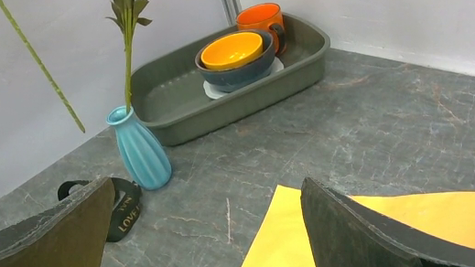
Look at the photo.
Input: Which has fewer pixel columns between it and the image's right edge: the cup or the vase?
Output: the cup
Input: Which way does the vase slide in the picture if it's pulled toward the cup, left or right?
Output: right
